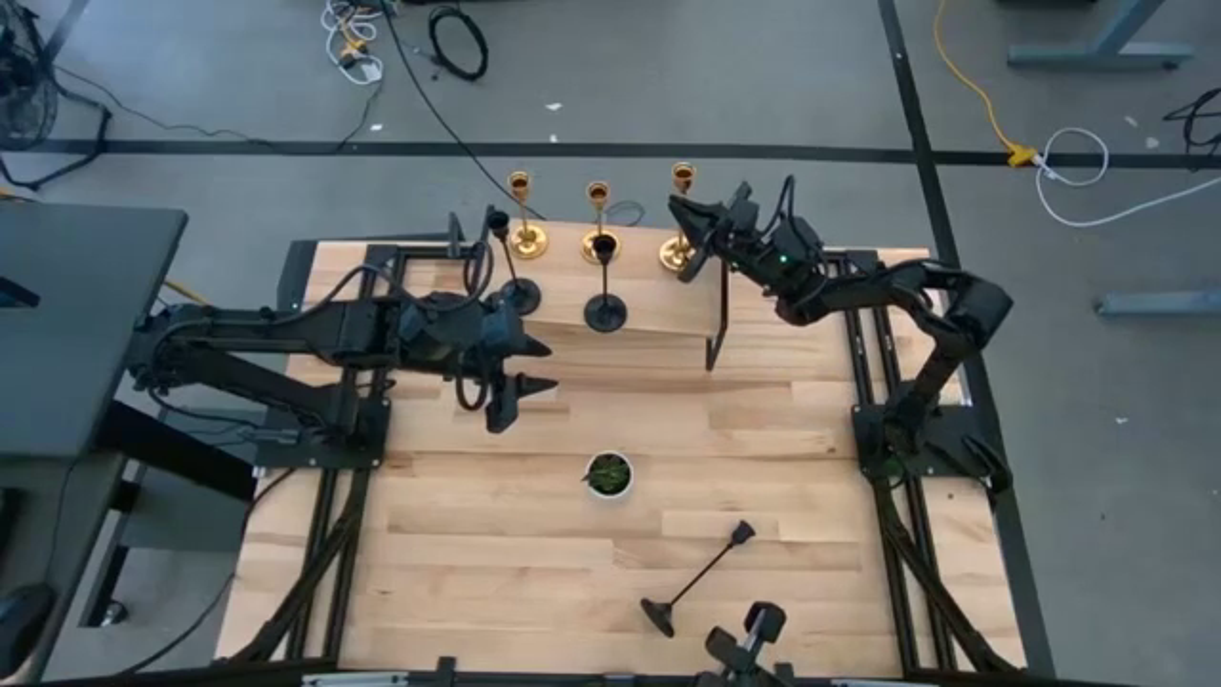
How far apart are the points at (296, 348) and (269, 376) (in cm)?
19.4
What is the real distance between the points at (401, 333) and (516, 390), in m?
0.149
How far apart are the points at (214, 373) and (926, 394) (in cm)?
94.1
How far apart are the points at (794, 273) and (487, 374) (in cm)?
46.0
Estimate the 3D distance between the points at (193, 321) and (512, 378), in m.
0.350
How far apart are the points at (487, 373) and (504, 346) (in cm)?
6.3
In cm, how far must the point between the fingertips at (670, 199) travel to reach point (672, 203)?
1.1
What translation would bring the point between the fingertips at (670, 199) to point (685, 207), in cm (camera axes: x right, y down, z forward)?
2.3, 1.2, -0.4
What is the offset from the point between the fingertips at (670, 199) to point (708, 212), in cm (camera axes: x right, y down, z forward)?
5.6, 2.4, -1.5
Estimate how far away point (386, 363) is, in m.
0.669
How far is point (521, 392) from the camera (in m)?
0.739
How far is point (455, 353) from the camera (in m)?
0.716
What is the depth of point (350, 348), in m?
0.650
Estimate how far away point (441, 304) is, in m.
0.646
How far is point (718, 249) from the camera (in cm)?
91.5
